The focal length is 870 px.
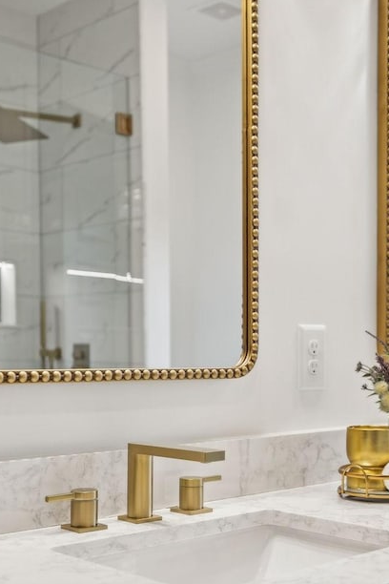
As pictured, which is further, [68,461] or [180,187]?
[180,187]

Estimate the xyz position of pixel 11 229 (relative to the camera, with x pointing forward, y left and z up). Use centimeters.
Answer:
(130, 27, 9)

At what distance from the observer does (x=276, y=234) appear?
1.62m

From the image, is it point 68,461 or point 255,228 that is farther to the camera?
point 255,228

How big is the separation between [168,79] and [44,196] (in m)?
0.30

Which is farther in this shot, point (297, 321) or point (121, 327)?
point (297, 321)

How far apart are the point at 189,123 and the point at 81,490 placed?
0.64 m

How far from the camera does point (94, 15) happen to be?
1.39m

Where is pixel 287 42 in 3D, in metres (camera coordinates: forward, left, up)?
(1.66, -0.17, 0.47)

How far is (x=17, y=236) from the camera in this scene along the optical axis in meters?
1.31

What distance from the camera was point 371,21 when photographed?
72.6 inches

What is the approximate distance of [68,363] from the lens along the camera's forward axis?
132cm

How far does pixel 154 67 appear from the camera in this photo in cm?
146

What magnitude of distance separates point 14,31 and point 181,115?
304 millimetres

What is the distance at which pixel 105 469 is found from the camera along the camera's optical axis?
4.24 feet

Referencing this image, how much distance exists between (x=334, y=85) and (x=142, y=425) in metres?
0.81

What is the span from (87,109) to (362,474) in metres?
0.75

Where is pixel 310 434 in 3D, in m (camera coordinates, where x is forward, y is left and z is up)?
(1.61, -0.22, -0.27)

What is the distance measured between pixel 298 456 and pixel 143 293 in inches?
17.4

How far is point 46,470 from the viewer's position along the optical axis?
1.23 m

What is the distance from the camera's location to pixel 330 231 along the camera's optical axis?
1.73 meters
